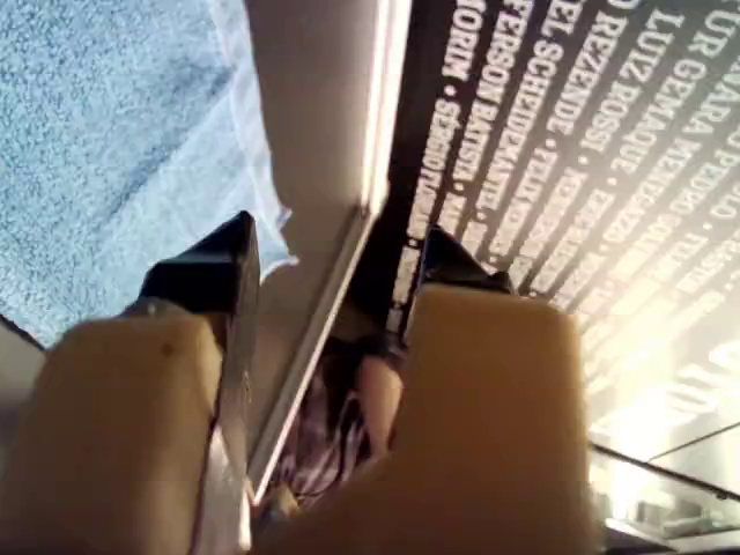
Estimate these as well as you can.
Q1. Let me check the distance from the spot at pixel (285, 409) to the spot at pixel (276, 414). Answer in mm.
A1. Approx. 12 millimeters.

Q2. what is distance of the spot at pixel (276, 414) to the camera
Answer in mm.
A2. Approx. 733 millimeters.

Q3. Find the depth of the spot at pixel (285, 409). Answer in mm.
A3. Approx. 731 millimeters.

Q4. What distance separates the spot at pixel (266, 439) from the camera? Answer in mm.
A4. Approx. 727 millimeters.

